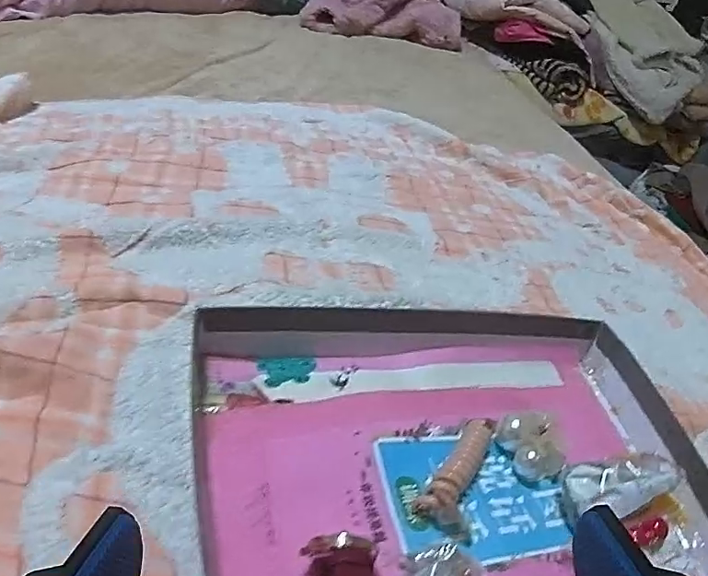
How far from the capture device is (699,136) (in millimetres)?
1598

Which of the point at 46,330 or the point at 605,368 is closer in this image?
the point at 46,330

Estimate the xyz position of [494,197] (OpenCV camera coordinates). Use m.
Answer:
(0.165, -0.109, 0.654)

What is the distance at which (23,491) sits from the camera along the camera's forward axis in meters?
0.23

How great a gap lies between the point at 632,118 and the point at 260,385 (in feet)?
5.46

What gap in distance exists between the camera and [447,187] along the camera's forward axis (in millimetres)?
643

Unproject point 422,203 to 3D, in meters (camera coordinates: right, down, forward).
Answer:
(0.071, -0.090, 0.593)

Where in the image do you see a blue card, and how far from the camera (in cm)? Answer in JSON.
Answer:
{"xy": [526, 520], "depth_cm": 28.5}

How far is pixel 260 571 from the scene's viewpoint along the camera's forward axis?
233 millimetres

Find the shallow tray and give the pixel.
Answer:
[678, 414]

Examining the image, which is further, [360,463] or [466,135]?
[466,135]

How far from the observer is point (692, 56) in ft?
5.14

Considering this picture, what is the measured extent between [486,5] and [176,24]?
0.92 meters

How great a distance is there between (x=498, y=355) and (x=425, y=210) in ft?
0.74

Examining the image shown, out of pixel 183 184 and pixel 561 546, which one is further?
pixel 183 184

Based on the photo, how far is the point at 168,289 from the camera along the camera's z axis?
14.97 inches

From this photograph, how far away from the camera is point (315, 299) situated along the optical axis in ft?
1.34

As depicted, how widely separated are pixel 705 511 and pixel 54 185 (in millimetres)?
577

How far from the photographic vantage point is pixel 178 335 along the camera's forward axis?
346mm
